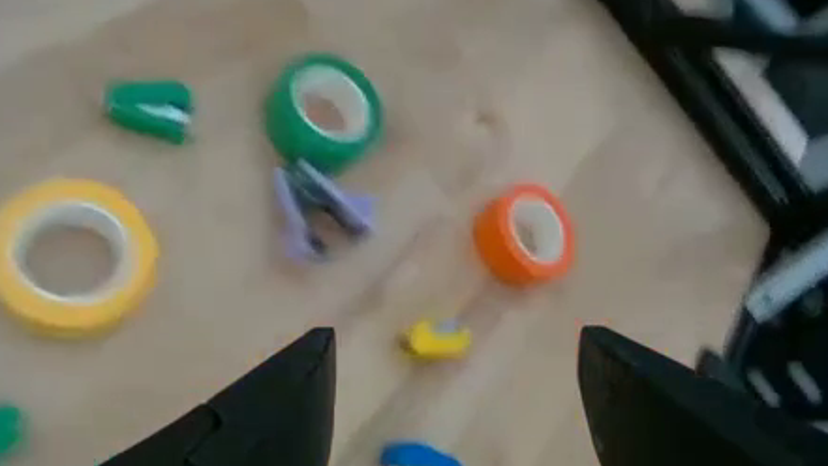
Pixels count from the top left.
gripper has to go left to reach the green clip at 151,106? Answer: yep
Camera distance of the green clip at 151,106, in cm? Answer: 28.3 cm
